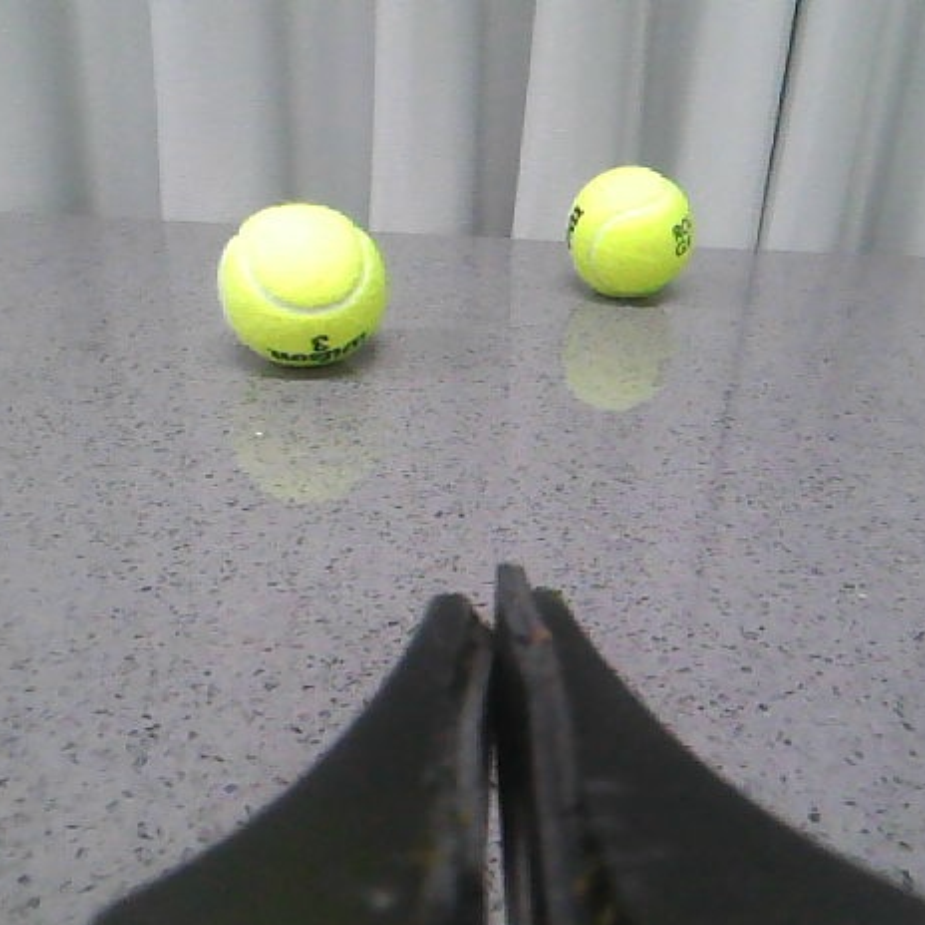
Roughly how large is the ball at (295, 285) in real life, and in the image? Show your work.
Physical span ≈ 6.6 cm
Opposite edges: (218, 285), (385, 285)
Span in the image = 385 - 218 = 167 px
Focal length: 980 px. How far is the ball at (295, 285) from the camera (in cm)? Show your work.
Depth = focal length × physical span / span in the image = 980 × 6.6 / 167 = 38.7 cm
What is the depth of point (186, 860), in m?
0.184
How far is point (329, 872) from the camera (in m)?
0.064
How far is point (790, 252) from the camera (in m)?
0.641
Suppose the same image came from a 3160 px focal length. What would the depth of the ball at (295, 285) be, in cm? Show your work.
Depth = focal length × physical span / span in the image = 3160 × 6.6 / 167 = 124.9 cm
